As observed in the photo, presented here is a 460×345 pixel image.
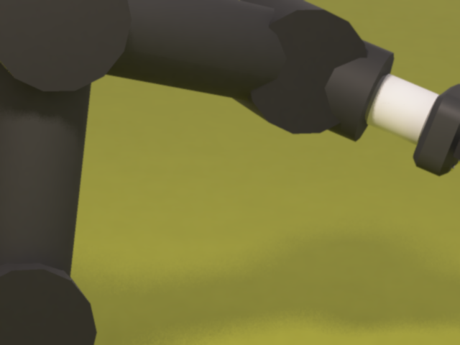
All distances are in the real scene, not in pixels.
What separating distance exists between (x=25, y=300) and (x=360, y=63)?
0.312 metres

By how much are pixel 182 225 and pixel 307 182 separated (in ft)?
0.837

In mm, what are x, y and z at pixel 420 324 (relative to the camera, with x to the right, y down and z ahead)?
(163, 130, 1700)

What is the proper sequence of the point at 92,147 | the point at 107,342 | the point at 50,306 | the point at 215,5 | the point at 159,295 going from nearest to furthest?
the point at 50,306 < the point at 215,5 < the point at 107,342 < the point at 159,295 < the point at 92,147

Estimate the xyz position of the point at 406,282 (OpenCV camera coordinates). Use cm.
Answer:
(16.2, 10.2, 182.9)

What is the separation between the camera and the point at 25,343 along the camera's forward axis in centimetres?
128.9

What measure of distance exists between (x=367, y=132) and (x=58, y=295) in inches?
49.94

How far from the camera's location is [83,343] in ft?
4.267

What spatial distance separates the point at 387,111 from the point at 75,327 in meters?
0.292

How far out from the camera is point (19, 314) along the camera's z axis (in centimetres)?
128.4

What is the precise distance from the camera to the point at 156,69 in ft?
4.397

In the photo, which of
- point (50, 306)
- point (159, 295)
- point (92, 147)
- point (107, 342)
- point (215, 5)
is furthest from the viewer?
point (92, 147)

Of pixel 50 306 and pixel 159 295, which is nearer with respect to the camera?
pixel 50 306

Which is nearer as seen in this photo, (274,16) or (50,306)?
(50,306)

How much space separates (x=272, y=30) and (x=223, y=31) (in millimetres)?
51

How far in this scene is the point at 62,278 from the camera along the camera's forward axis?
128.7 cm

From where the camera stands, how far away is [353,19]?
138.48 inches

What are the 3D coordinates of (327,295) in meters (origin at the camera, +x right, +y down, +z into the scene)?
(0.087, 0.110, 1.777)

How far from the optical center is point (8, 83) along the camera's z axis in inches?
50.15

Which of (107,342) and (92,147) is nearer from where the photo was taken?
(107,342)

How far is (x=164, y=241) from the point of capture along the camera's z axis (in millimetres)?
1945

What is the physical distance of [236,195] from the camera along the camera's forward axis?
2150mm

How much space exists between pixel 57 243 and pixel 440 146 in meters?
0.289
